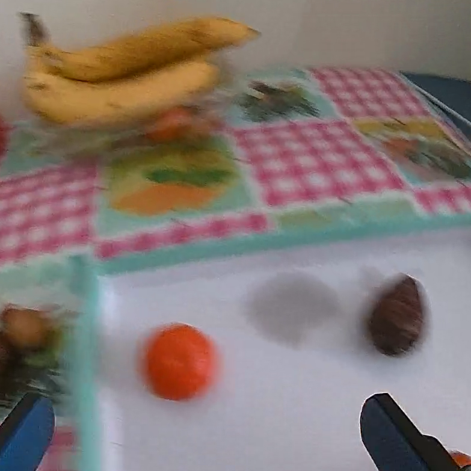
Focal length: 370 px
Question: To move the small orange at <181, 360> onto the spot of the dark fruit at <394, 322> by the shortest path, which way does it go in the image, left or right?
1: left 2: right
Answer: 2

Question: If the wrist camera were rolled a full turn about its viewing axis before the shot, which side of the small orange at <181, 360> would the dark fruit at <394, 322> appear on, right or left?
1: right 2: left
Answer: 1

